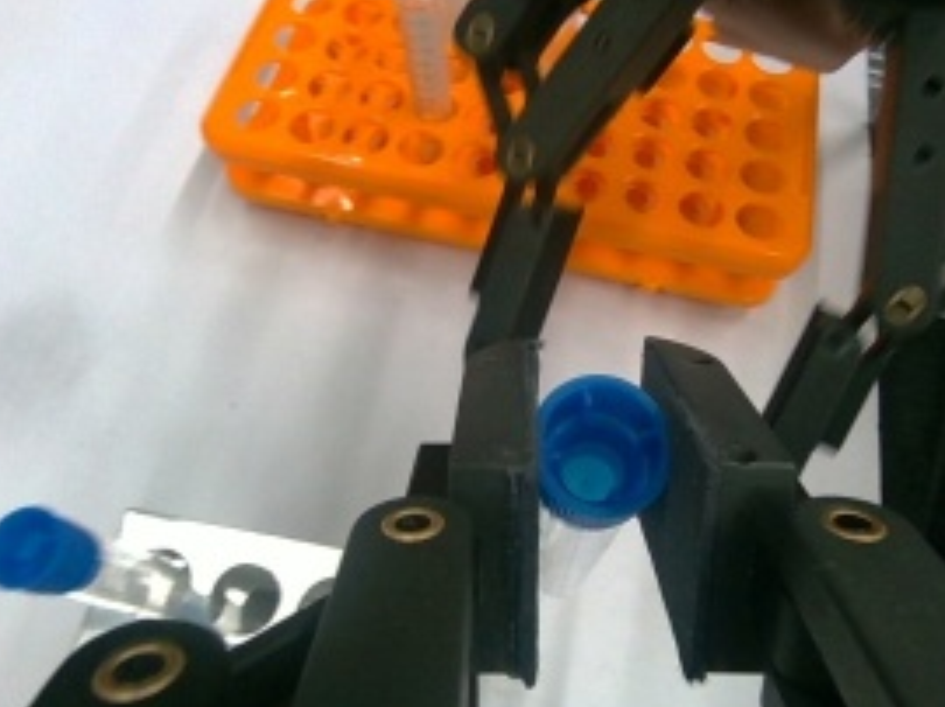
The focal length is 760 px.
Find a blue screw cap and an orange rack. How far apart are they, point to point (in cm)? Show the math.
Blue screw cap: pixel (603, 425), depth ≈ 9.4 cm
Orange rack: pixel (691, 180), depth ≈ 29.9 cm
Difference in the image plane ≈ 9.6 cm
Depth difference = 29.9 - 9.4 = 20.5 cm
Total distance = sqrt(difference in the image plane^2 + depth difference^2) = sqrt(9.6^2 + 20.5^2) = 22.6 cm
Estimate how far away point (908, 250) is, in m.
0.119
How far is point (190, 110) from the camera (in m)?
0.361
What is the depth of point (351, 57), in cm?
32.8
